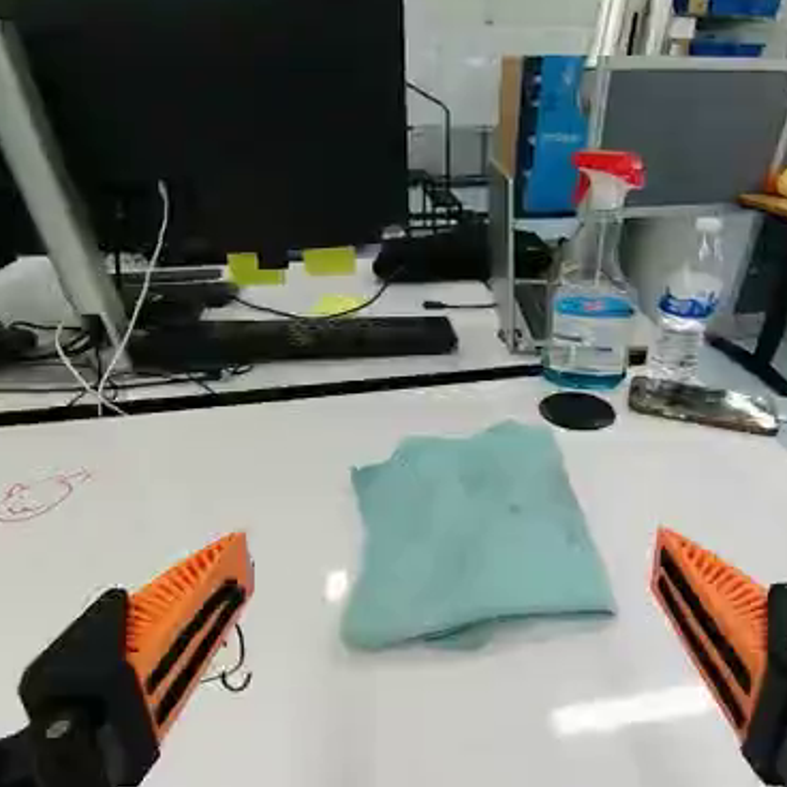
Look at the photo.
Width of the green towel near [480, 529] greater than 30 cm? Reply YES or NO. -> NO
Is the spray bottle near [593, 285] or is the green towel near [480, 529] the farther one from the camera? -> I'd go with the spray bottle.
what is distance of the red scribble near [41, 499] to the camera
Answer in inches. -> It's roughly 19.0 in from the lens.
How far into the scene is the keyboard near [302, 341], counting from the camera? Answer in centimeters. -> 71.5 cm.
